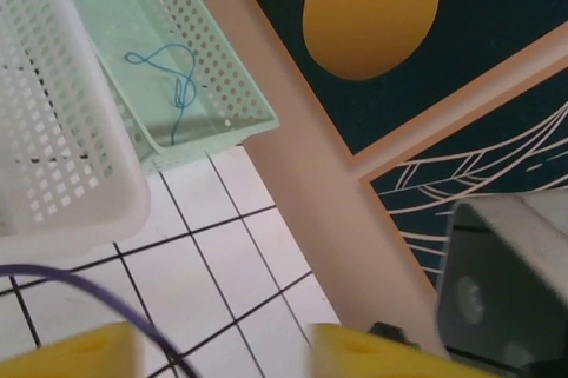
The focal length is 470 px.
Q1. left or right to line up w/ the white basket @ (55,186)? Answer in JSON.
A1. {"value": "left"}

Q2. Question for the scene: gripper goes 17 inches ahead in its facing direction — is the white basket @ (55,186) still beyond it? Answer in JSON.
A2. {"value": false}

